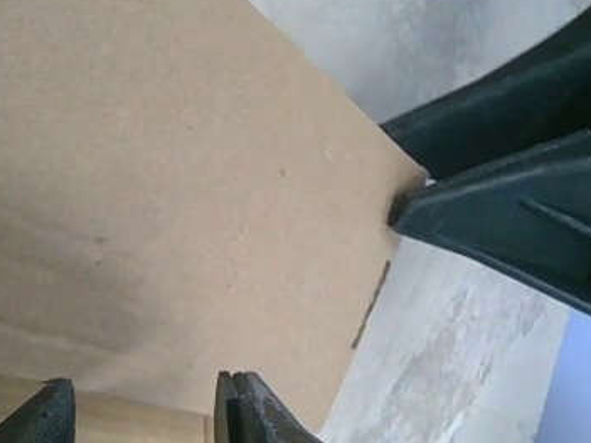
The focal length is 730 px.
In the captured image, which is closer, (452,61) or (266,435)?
(266,435)

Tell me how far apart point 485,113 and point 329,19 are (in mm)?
69

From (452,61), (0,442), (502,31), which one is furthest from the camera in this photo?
(502,31)

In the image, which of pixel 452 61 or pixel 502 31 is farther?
pixel 502 31

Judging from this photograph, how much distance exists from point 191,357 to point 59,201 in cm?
5.8

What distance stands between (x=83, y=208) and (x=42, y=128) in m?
0.018

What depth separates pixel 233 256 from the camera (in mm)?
174

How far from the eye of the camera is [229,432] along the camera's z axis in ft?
0.418

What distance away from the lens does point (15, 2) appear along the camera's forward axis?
0.114 metres

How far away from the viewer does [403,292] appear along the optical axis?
377 millimetres

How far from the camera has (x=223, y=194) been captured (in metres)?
0.166

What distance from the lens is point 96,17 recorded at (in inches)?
5.03

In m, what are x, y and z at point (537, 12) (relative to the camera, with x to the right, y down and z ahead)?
(0.135, -0.117, 0.438)

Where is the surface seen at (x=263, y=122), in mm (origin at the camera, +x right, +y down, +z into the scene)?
(-8, -23, 172)

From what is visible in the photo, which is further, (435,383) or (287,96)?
(435,383)

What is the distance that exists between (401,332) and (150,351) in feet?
0.809

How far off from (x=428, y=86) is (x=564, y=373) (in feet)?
1.478

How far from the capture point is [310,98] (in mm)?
185

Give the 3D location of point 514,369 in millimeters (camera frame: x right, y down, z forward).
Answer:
(162, 112, 562)

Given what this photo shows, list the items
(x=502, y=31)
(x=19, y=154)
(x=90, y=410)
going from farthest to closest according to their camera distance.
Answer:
(x=502, y=31), (x=90, y=410), (x=19, y=154)

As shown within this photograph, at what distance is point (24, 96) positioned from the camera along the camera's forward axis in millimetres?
119

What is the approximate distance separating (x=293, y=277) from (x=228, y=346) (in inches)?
1.09

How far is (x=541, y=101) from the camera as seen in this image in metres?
0.249
